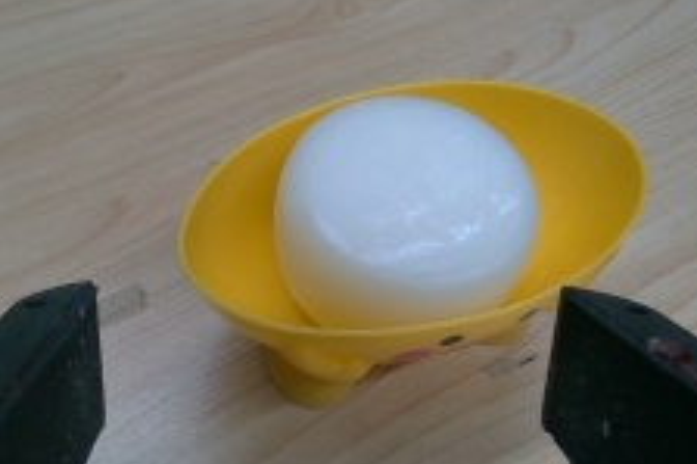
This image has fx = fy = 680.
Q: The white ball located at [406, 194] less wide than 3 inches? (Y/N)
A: Y
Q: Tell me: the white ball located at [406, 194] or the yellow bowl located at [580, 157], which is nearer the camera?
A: The white ball
